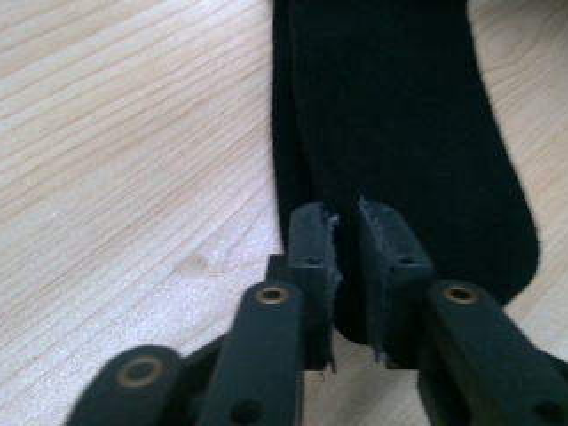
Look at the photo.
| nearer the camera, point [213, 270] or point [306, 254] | Point [306, 254]. |
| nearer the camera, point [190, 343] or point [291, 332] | Point [291, 332]. |
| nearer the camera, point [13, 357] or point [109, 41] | Point [13, 357]. |
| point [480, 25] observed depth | 0.17 m. |
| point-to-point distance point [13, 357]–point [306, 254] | 0.09 m. |
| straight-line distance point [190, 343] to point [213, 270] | 0.02 m. |
